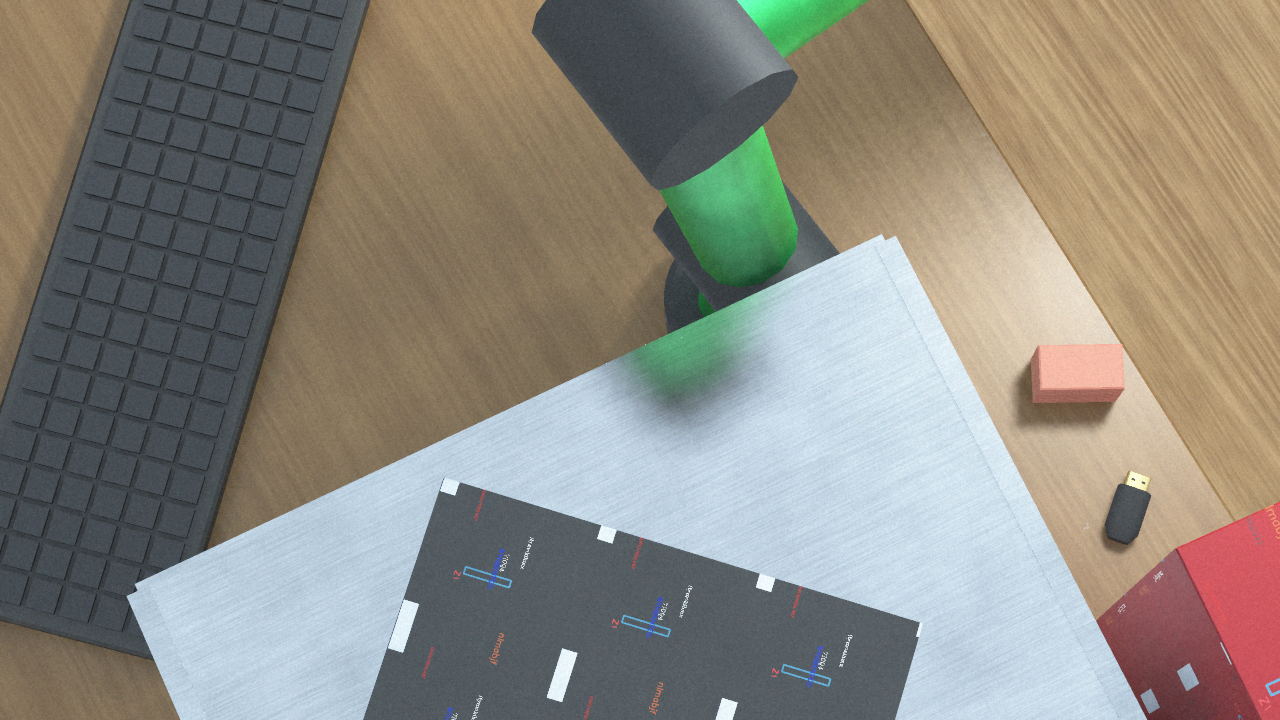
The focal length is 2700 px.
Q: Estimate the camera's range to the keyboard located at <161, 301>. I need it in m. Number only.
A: 1.48
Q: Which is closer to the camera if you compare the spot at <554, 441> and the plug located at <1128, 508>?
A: spot at <554, 441>
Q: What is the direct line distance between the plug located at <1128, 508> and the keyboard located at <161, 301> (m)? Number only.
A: 0.54
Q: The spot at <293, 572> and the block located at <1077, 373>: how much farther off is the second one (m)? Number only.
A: 0.25
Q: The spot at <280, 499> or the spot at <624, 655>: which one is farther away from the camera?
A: spot at <280, 499>
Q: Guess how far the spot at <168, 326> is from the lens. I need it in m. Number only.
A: 1.47
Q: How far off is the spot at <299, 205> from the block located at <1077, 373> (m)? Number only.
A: 0.43
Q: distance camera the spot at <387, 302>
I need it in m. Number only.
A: 1.49
